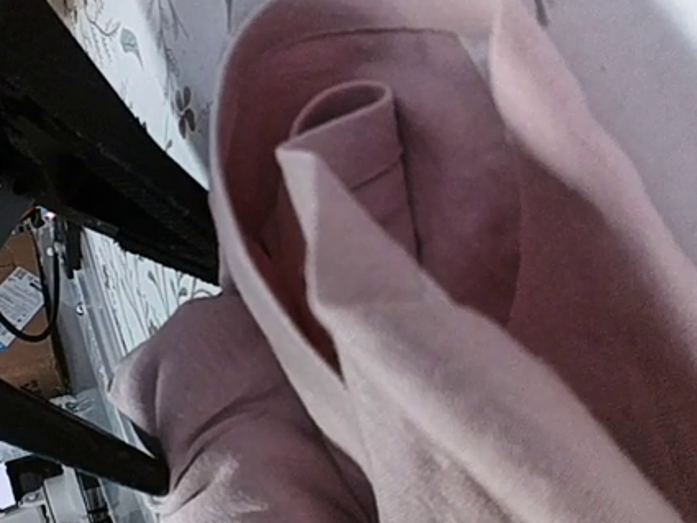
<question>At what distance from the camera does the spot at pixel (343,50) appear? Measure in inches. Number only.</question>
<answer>2.8</answer>
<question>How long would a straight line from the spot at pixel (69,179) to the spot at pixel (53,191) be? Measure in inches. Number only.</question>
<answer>0.2</answer>
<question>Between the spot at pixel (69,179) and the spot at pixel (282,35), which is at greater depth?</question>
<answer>spot at pixel (69,179)</answer>
